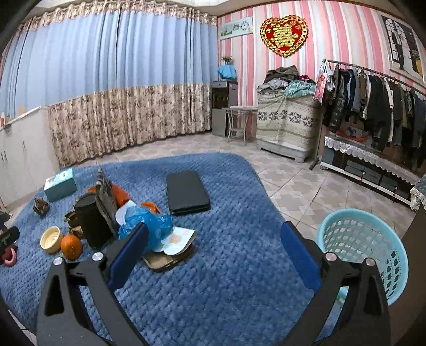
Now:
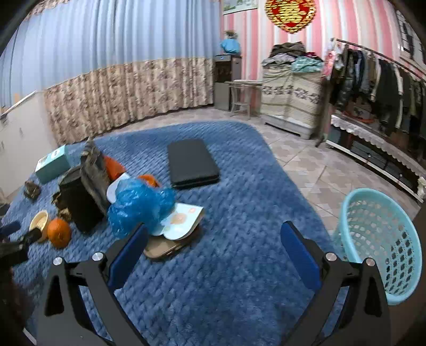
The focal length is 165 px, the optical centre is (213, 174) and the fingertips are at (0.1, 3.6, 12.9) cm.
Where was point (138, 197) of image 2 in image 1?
[144, 221]
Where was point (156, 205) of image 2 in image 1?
[157, 228]
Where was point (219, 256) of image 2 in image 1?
[207, 268]
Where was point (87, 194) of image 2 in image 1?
[100, 217]
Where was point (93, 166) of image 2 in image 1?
[105, 194]
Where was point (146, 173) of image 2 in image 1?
[148, 201]
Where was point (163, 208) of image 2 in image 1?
[163, 231]
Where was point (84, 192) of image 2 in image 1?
[98, 215]
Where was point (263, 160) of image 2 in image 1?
[249, 190]
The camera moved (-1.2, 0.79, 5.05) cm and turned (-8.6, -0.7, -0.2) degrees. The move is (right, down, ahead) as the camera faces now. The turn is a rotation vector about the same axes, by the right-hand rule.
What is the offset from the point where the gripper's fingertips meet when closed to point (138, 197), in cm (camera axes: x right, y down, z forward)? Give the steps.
Same point in image 1: (144, 221)
Lens distortion: too large to triangulate
Estimated depth ≈ 16.1 cm
Right of the camera ≈ -8.0 cm
Down from the camera ≈ 2.4 cm
Offset = (right, down, depth) - fingertips = (-8.0, 2.4, 16.1) - (0.1, 3.6, 12.9) = (-8.1, -1.2, 3.2) cm
Between the fingers? no
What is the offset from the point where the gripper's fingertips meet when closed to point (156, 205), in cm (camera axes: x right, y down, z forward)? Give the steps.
Same point in image 1: (157, 228)
Lens distortion: small
Without the rotation = (157, 228) rotated by (8.6, 0.7, 0.2) degrees = (161, 201)
Disparity in x = 161 - 156 = 5 px, too small to triangulate
Estimated depth ≈ 17.3 cm
Right of the camera ≈ -6.4 cm
Down from the camera ≈ 3.5 cm
Offset = (right, down, depth) - fingertips = (-6.4, 3.5, 17.3) - (0.1, 3.6, 12.9) = (-6.5, -0.1, 4.4) cm
Between the fingers? no
